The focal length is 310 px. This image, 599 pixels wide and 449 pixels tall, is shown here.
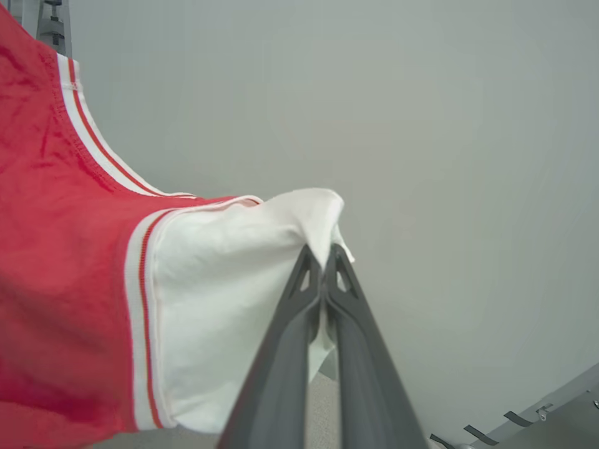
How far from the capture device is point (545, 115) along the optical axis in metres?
0.295

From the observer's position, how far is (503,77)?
0.992ft

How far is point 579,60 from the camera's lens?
0.271 meters

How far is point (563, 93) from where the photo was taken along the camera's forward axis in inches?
11.16

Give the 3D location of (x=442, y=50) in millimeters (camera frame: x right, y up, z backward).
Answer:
(154, 188, -320)

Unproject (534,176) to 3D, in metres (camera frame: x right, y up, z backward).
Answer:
(0.254, 0.052, -0.316)

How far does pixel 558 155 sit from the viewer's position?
300 mm

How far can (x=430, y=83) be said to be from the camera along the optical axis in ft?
1.096

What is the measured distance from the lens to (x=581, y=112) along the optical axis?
28.2 centimetres

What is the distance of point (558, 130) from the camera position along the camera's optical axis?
29.4 cm

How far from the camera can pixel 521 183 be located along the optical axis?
1.059 feet

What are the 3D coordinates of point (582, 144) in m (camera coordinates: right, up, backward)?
(0.285, 0.081, -0.288)
